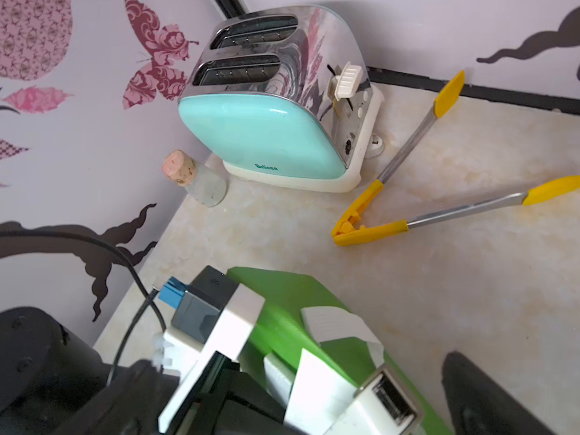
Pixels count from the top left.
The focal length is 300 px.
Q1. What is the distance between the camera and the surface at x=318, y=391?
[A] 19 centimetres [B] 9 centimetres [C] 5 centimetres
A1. A

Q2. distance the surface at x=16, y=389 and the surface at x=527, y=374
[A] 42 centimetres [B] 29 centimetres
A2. A

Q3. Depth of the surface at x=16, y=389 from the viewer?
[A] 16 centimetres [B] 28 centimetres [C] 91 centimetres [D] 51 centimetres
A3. A

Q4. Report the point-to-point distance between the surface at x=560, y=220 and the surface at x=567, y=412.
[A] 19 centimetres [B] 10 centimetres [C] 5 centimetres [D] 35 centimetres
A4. A

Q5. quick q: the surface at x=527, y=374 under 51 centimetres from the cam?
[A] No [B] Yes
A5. B

